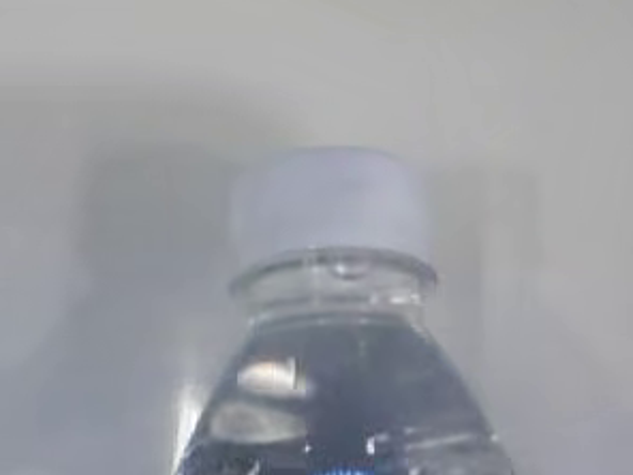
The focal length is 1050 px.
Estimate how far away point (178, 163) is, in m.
0.204
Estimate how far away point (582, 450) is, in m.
0.188
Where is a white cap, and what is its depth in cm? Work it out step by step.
Location: (388, 217)
Edge pixels: (230, 211), (427, 202)
Span in pixels = √((427 - 230)² + (211 - 202)²) = 197 px
Actual span ≈ 3.8 cm
Distance from the camera = focal length · actual span / span in pixels = 1050 · 3.8 / 197 = 20.3 cm
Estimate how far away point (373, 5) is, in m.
0.215
